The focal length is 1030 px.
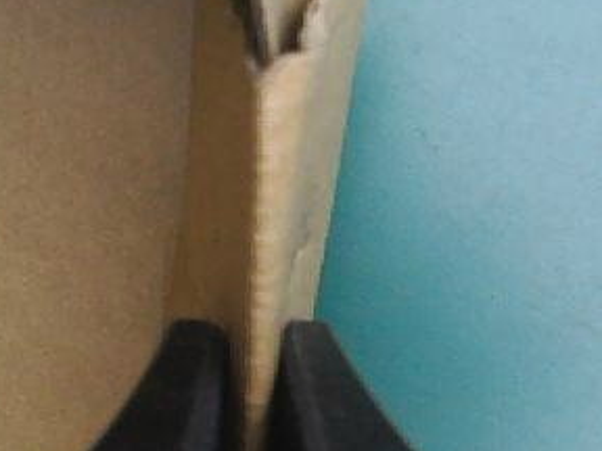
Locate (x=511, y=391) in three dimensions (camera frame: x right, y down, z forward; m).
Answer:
(0.048, 0.038, 0.249)

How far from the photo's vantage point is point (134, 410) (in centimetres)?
9.7

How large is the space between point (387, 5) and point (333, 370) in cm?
15.8

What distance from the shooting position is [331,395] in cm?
10.2

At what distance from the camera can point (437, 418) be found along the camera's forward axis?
25.1cm

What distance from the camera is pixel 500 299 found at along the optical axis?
0.249m

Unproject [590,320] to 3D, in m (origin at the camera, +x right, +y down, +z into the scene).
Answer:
(0.067, 0.021, 0.247)

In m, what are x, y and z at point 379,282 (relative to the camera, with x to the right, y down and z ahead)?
(0.019, 0.014, 0.251)

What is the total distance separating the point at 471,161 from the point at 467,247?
0.020m

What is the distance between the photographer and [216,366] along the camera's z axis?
10.7 cm

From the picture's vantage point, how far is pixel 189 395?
0.100 meters

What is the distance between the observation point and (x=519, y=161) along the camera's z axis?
0.248m

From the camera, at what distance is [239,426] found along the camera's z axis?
4.39 inches

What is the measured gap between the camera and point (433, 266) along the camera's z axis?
25.0 centimetres
